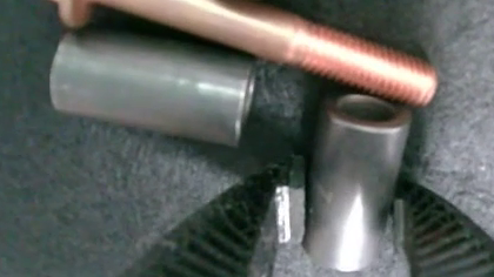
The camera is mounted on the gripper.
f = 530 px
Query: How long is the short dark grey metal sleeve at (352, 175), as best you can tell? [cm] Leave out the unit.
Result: 4.2
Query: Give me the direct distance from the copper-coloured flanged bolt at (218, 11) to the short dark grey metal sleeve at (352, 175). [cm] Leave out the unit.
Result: 4.7
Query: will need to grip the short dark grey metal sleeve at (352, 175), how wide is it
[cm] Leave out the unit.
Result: 2.0
